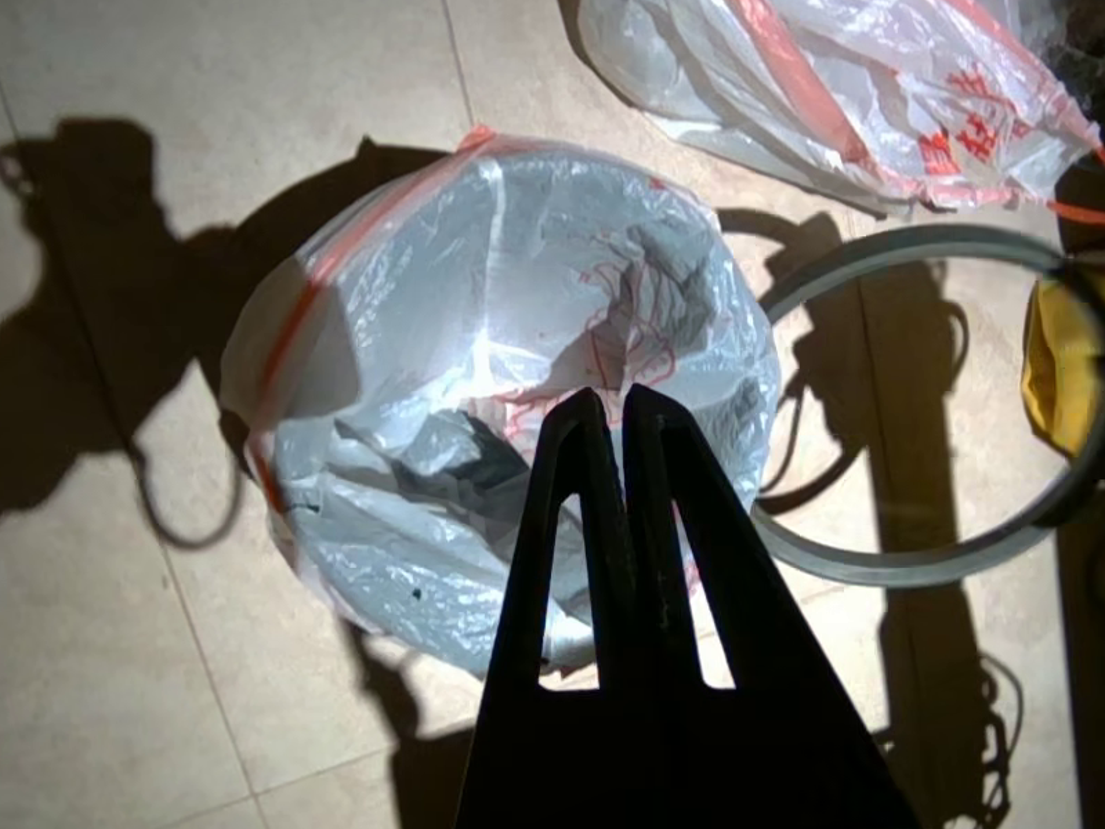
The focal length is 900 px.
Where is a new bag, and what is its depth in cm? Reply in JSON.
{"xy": [479, 322], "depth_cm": 52.5}
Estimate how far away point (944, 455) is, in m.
0.819
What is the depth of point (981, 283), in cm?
80.3
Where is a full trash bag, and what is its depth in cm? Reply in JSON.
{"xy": [839, 75], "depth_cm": 59.3}
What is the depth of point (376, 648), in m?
0.716
